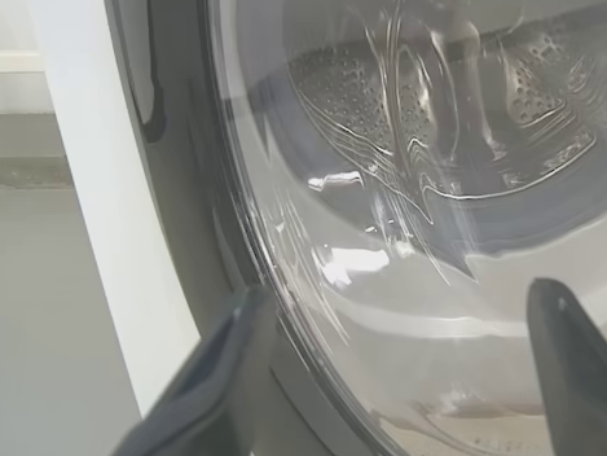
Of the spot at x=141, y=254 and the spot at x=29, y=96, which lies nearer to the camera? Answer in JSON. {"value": "spot at x=141, y=254"}
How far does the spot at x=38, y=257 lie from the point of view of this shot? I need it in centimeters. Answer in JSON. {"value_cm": 110.4}
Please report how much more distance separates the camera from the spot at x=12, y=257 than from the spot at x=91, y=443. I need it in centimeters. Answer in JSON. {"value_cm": 36.0}
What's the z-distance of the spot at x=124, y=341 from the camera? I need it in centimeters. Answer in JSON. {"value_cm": 55.0}
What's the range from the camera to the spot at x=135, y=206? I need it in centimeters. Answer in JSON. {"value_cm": 48.1}
